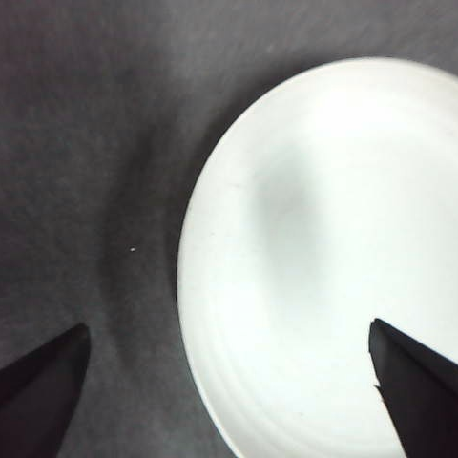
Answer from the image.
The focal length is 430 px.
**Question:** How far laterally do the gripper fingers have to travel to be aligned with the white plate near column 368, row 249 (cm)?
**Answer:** right 6.8 cm

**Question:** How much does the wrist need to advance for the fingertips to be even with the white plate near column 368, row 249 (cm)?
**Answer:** about 9.5 cm

